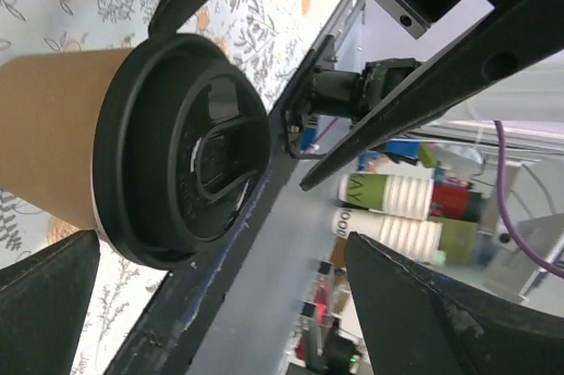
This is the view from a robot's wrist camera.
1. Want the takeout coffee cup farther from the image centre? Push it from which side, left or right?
Right.
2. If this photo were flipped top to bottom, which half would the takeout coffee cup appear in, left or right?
Left.
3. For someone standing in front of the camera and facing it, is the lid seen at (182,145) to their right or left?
Right.
